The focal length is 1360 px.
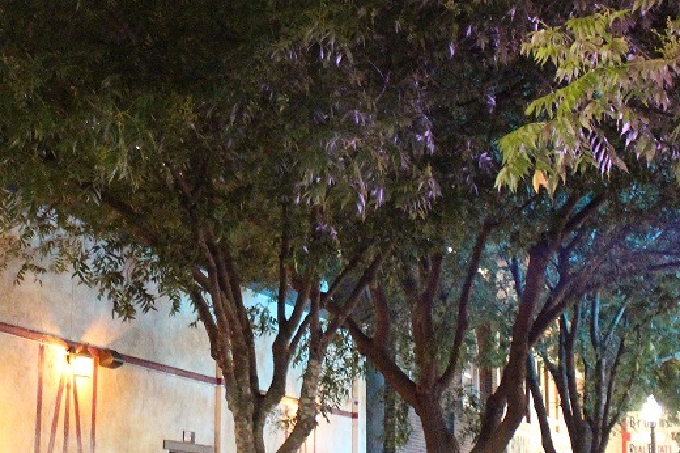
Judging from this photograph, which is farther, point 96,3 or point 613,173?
point 613,173

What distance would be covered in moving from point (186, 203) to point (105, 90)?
98.7 inches

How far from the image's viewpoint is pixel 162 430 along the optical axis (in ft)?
70.4

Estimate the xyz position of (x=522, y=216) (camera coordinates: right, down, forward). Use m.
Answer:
(1.81, -0.11, 13.92)

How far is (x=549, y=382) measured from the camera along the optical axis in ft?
128

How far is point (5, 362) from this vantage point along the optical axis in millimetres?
17670

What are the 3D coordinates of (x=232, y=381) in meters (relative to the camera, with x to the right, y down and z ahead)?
(-0.91, 1.30, 11.46)

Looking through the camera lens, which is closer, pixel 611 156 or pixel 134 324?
pixel 611 156

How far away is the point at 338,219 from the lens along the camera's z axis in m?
11.3

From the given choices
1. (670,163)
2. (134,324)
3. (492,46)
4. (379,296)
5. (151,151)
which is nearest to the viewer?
(151,151)

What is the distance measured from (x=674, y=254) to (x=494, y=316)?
4.86 meters

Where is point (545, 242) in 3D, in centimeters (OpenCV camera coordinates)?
(219, 17, 1502)

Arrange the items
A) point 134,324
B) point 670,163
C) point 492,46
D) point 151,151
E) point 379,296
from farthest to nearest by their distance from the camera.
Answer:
point 134,324 > point 379,296 > point 670,163 > point 492,46 > point 151,151

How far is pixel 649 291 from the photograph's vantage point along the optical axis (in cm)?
2064

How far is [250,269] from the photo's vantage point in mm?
15252

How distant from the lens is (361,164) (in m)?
8.53

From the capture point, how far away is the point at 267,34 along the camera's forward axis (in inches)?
352

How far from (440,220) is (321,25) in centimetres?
361

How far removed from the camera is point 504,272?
74.3 feet

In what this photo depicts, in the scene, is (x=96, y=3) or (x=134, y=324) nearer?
(x=96, y=3)

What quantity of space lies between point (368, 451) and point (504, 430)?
49.4 ft

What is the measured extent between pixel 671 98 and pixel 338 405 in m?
17.1

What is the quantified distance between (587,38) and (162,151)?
2874 millimetres
